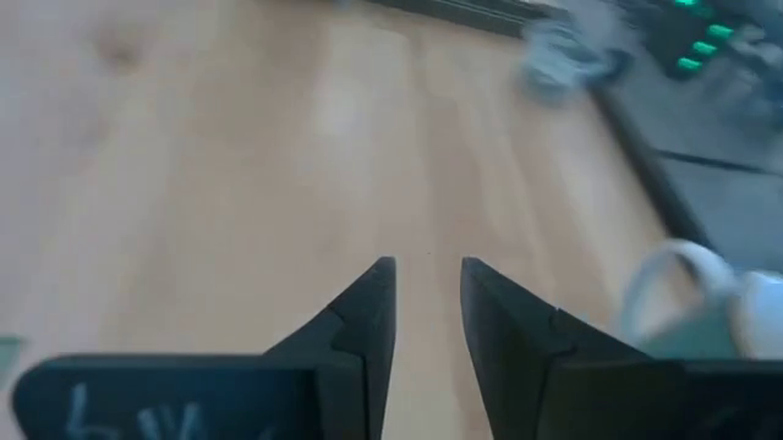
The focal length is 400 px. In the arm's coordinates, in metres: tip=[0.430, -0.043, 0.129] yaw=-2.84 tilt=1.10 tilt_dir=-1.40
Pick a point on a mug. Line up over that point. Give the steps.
Mug: at (732, 328)
Spot straight below the gripper: (340, 420)
Offset right in the picture ≈ 0.142 m
Offset up in the picture ≈ 0.016 m
Picture right, in the arm's axes = (cos(yaw), sin(yaw)) = (cos(-2.84), sin(-2.84)) = (-0.955, -0.297)
Picture up, in the arm's axes = (-sin(yaw), cos(yaw)) = (0.297, -0.955)
Move = offset right * picture right + offset up * picture up = 0.142 * (-0.955, -0.297) + 0.016 * (0.297, -0.955) = (-0.131, -0.057) m
New position = tip + move = (0.430, -0.043) + (-0.131, -0.057) = (0.299, -0.100) m
Distance to move = sqrt((-0.131)^2 + (-0.057)^2) = 0.143 m
Lined up before the move (within 0.02 m)? 0.143 >= 0.02, so no
